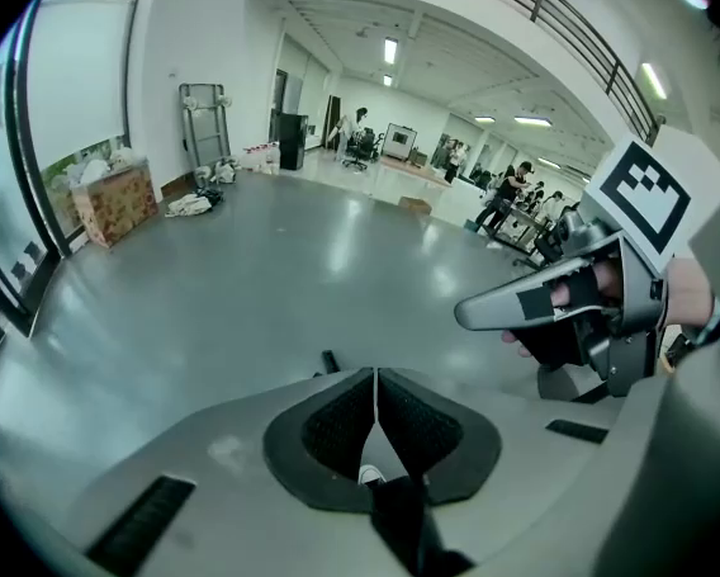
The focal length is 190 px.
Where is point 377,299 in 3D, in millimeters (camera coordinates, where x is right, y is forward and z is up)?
(100, 1122, -68)

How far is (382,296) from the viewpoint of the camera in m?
1.153

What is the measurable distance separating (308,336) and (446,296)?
959 mm

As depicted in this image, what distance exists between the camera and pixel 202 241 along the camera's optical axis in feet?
3.655

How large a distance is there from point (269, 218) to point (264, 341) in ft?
3.632

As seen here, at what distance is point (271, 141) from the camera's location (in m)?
3.053

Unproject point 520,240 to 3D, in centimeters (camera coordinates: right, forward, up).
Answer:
(273.1, 260.0, 79.6)

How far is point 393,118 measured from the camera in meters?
5.047

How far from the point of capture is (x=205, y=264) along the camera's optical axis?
3.276 feet

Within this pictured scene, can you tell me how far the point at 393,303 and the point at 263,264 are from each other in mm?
827

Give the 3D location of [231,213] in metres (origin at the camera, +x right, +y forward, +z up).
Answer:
(-1.101, 1.412, 0.615)

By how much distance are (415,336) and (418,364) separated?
0.159 metres

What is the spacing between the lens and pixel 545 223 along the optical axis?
5.393ft

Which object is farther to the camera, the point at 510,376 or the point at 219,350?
the point at 510,376

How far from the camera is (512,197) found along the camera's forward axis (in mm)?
2511

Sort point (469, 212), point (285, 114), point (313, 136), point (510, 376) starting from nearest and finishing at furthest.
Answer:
1. point (510, 376)
2. point (285, 114)
3. point (469, 212)
4. point (313, 136)

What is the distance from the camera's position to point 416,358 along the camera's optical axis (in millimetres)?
905

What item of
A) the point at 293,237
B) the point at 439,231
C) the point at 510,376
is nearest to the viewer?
the point at 510,376

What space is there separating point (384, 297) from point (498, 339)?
0.827 metres

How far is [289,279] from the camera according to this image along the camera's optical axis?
3.550ft

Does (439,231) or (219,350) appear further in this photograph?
(439,231)

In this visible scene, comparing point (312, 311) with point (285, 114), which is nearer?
point (312, 311)

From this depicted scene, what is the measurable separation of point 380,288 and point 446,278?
0.615 metres
